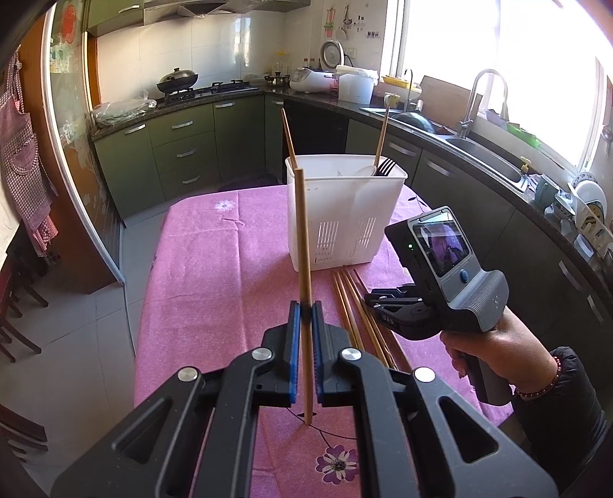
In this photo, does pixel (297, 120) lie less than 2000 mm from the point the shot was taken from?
Yes
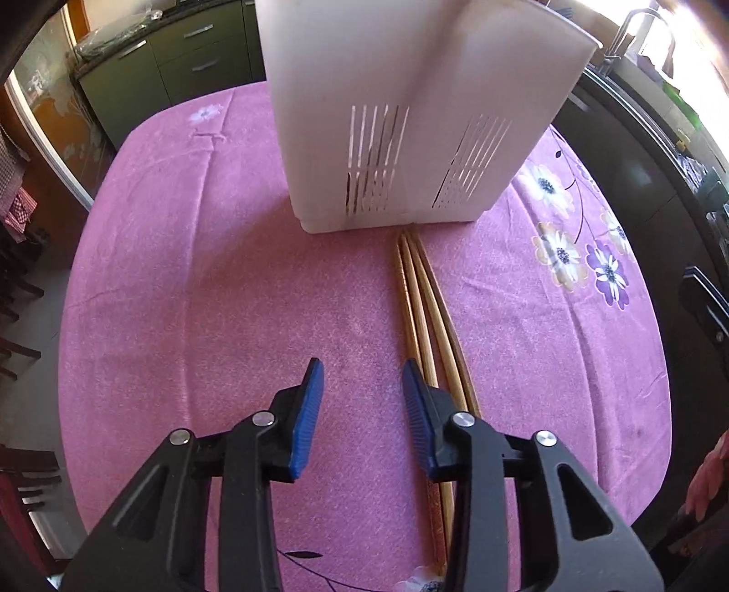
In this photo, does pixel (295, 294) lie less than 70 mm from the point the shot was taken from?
No
